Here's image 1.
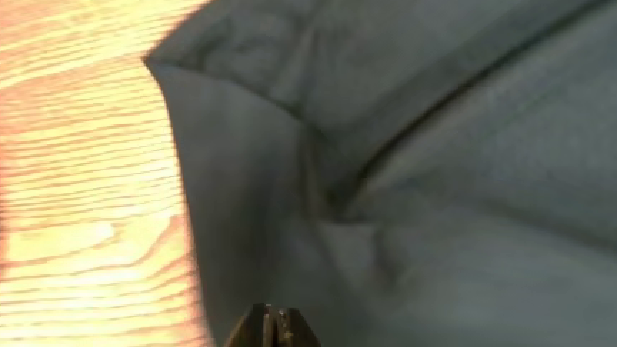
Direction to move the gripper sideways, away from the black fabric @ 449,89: left.
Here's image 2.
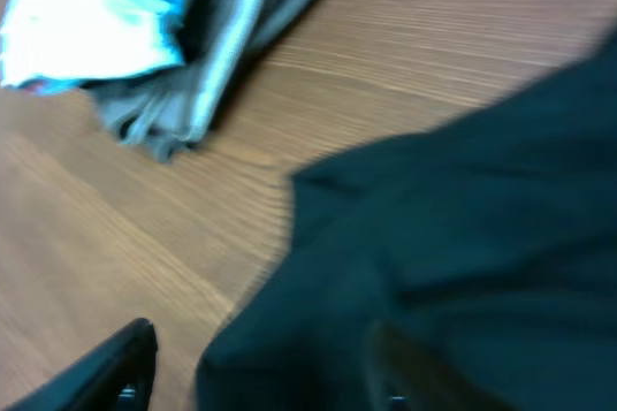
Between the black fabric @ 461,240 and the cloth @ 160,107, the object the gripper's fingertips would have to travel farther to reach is the cloth.
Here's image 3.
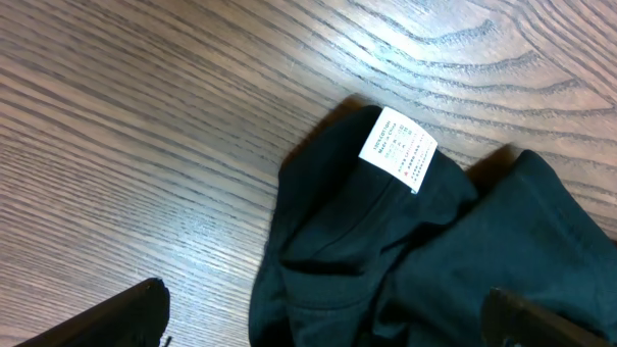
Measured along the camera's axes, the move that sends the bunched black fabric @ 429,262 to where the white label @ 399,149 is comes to 0.025 m left, 0.066 m up and 0.032 m back.
